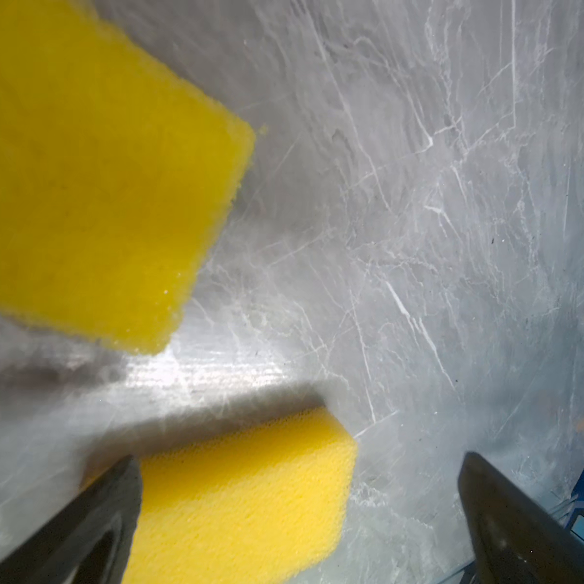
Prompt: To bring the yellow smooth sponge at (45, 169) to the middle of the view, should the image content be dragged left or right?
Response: Right

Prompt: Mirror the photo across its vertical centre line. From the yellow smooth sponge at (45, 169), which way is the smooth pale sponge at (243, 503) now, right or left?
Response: Left

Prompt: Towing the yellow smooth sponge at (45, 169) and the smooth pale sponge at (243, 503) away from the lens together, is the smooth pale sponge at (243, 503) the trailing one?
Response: No

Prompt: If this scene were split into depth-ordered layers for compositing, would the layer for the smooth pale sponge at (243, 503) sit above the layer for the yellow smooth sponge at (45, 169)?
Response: No

